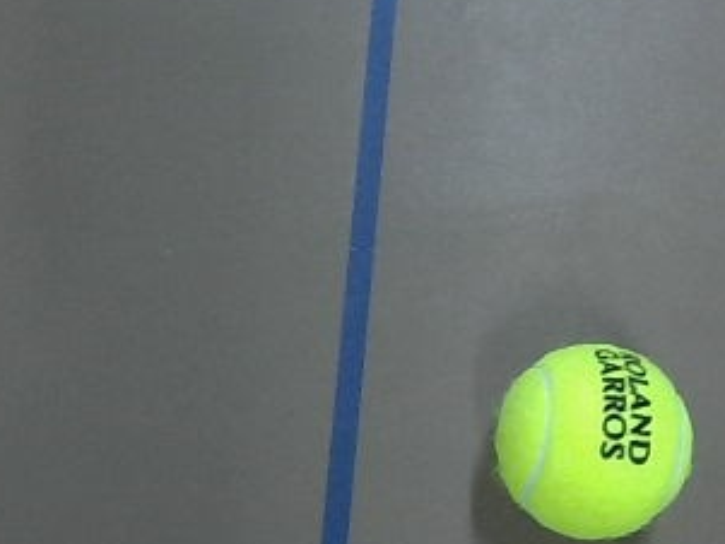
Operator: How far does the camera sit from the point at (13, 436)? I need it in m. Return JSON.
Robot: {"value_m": 0.424}
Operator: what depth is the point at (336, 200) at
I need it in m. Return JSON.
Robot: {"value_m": 0.449}
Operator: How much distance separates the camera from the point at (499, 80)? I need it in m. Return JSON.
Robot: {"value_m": 0.463}
